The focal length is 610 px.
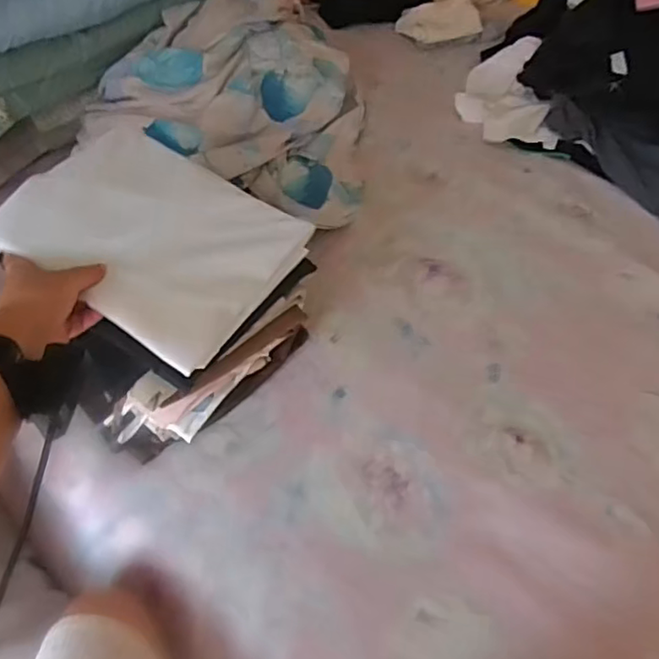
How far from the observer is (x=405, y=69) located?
4.562 ft

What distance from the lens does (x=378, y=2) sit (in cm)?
157.6

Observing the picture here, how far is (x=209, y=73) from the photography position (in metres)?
1.004

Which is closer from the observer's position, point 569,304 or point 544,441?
point 544,441

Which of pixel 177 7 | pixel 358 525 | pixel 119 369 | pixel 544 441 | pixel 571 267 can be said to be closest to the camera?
pixel 119 369

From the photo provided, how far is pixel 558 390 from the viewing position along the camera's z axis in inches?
31.96

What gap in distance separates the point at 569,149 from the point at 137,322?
910 mm

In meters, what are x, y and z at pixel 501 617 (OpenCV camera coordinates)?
(0.163, 0.279, 0.627)

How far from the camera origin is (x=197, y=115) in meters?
0.978

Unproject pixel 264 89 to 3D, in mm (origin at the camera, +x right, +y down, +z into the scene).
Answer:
(-120, -436, 1082)

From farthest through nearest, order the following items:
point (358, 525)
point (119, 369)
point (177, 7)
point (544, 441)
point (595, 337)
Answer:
point (177, 7) → point (595, 337) → point (544, 441) → point (358, 525) → point (119, 369)

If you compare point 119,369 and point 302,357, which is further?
point 302,357

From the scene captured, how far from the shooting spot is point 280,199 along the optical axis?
960mm

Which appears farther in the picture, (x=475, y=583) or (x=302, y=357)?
(x=302, y=357)

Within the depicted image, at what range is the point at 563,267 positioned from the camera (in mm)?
966

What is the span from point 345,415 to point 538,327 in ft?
1.016

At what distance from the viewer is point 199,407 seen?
66.8cm

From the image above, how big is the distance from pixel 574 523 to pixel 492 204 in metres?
0.570

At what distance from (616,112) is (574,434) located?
2.275ft

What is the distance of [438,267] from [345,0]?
3.324ft

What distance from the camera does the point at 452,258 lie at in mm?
973

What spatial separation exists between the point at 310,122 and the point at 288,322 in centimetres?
54.9

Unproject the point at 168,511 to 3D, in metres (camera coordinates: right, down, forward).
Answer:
(-0.185, 0.208, 0.680)
